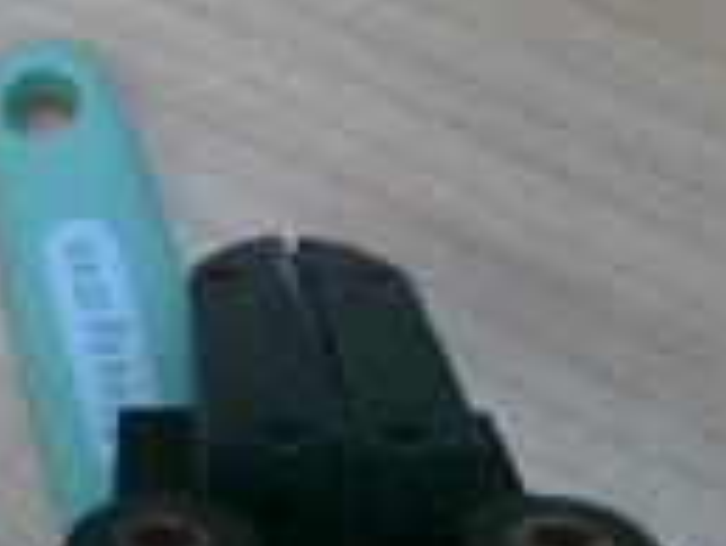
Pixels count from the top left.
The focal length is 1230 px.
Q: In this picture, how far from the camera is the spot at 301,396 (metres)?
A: 0.081m
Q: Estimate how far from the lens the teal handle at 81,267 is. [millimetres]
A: 100mm
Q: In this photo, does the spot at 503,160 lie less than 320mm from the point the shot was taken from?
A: Yes
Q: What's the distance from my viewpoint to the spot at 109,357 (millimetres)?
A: 93mm
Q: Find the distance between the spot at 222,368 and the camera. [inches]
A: 3.3in
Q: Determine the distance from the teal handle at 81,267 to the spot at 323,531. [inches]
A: 1.4in
